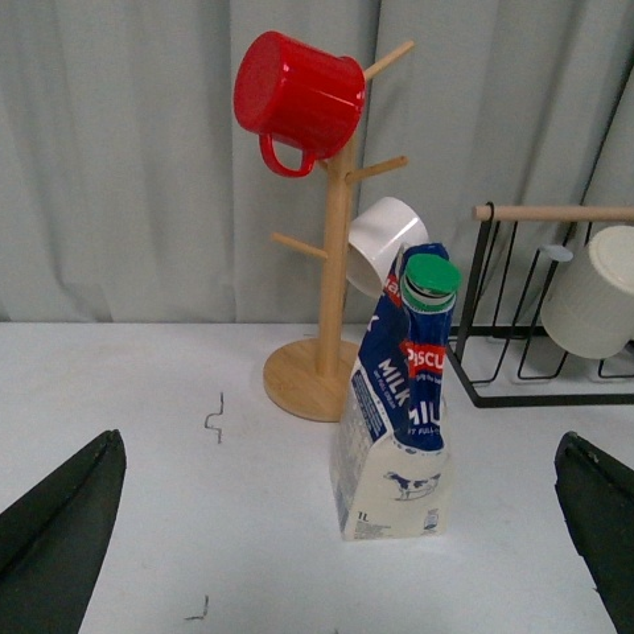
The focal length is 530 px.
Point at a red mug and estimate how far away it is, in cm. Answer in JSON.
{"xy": [299, 95], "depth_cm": 34.6}
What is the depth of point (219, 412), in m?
0.497
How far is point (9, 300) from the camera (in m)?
0.595
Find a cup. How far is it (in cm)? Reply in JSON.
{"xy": [628, 274], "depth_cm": 41.2}
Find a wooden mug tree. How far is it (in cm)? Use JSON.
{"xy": [307, 373], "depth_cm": 52.6}
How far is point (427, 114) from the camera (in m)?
0.468
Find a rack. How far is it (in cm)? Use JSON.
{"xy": [489, 355], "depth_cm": 57.9}
